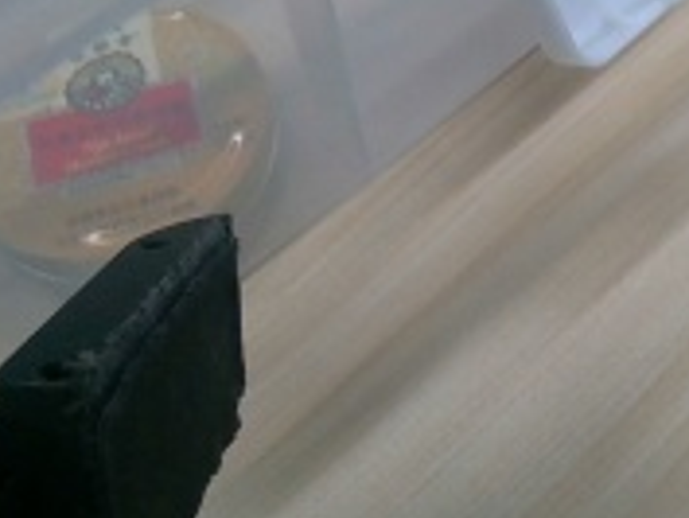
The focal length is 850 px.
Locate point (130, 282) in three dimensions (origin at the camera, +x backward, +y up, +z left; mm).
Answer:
(-85, -2, 20)

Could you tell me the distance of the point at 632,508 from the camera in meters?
0.17

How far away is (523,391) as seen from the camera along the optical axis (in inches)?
7.20

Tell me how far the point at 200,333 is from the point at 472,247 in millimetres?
120

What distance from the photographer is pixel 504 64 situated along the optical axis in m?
0.22

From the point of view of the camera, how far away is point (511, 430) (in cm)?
18.0

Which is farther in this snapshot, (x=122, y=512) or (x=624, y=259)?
(x=624, y=259)

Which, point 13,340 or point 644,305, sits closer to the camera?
point 644,305

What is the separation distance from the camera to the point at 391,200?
20.8cm

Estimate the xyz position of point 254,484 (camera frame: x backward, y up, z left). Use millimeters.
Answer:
(-184, -47, 18)

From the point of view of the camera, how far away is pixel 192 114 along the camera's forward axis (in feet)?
0.65

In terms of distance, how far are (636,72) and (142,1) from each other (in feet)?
0.46

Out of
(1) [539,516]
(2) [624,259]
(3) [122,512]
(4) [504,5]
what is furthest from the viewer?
(4) [504,5]

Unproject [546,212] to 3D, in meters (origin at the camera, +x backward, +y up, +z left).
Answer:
(-0.200, 0.011, -0.049)

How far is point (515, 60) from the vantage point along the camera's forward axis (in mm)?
220

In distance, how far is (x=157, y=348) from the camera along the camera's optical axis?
0.08m

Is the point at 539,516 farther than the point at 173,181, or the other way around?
the point at 173,181

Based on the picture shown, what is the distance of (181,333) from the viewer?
0.08 m

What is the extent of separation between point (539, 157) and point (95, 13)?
0.13 metres

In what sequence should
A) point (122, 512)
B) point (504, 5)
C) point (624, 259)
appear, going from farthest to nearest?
point (504, 5)
point (624, 259)
point (122, 512)

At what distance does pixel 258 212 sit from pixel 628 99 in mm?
99

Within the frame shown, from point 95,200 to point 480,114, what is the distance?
0.310 ft
